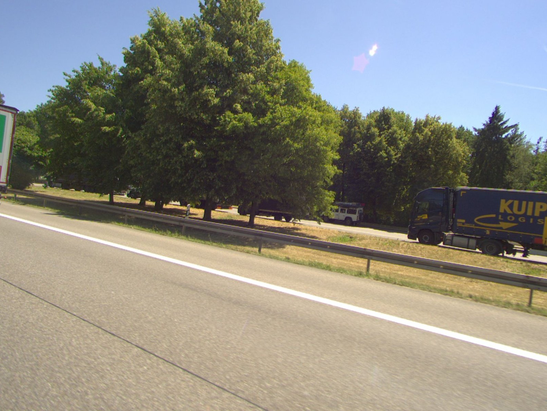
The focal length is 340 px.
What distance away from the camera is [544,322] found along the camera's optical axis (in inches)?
257

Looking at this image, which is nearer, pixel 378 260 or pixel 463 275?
pixel 463 275

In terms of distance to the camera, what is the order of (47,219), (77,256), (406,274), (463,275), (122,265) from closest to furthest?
(122,265), (77,256), (463,275), (406,274), (47,219)

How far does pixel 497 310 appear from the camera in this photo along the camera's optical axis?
279 inches

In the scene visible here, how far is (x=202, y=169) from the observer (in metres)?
19.6

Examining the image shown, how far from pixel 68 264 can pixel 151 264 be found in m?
1.59

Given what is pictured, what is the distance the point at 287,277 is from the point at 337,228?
22217mm

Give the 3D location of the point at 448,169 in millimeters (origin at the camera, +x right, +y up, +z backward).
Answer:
(18645, 3720, -35238)

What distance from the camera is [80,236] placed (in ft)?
36.1

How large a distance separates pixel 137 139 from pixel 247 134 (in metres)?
6.08

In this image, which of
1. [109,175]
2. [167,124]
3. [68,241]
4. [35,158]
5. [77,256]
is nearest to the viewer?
[77,256]

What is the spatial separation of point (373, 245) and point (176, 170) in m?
12.0

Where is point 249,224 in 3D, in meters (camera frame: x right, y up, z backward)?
(-1.60, -1.23, -23.19)

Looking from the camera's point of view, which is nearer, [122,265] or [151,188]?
[122,265]

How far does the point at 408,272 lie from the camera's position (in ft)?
45.9

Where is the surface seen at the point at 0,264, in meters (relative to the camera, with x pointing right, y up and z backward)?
(-4.77, -0.99, -6.12)

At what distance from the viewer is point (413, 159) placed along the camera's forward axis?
37.2 meters

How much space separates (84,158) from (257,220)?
14.5m

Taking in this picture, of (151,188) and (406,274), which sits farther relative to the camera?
(151,188)

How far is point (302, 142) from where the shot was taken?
18866 millimetres

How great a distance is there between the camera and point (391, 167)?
4247 centimetres

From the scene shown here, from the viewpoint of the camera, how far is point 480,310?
692 cm

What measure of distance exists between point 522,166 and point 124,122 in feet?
202
